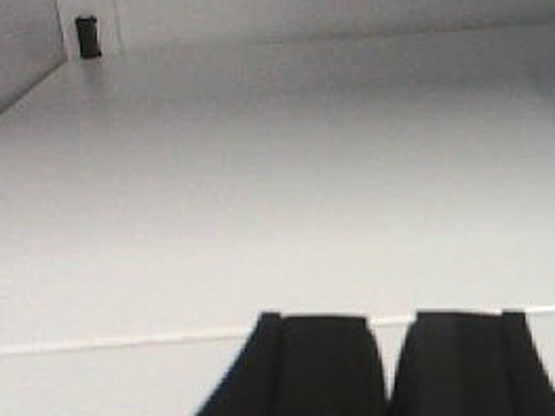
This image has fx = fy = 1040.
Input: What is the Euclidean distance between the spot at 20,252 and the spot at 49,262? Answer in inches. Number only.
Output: 0.6
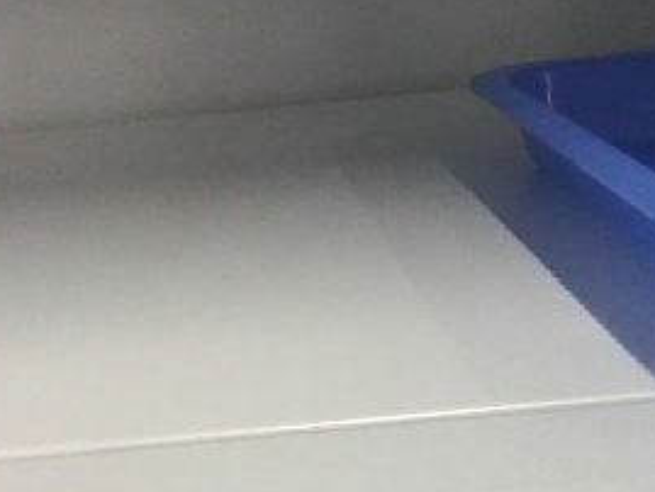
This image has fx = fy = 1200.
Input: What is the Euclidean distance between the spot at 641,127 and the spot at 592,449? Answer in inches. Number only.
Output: 9.8
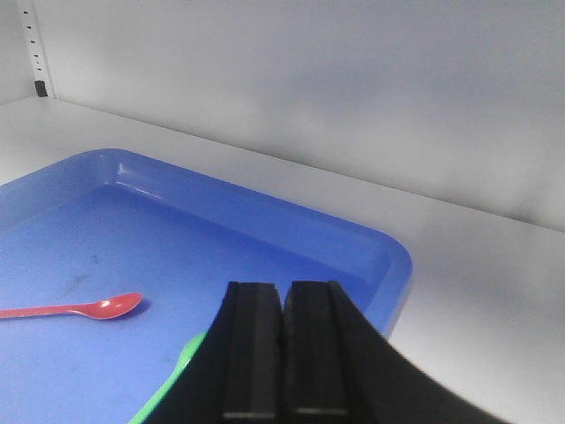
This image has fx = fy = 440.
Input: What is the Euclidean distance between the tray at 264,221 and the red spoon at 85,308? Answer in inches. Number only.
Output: 5.7
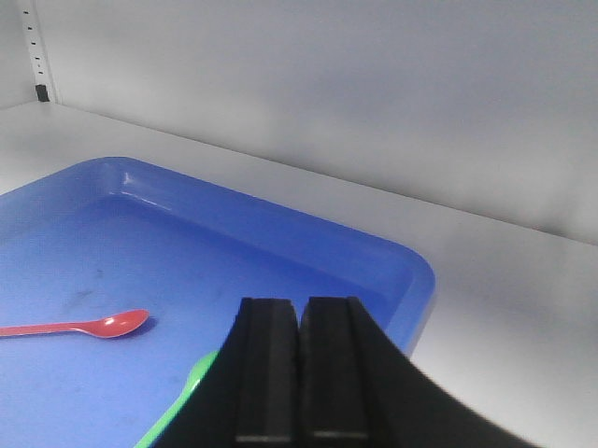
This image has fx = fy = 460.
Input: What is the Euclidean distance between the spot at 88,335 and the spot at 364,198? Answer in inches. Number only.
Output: 10.7
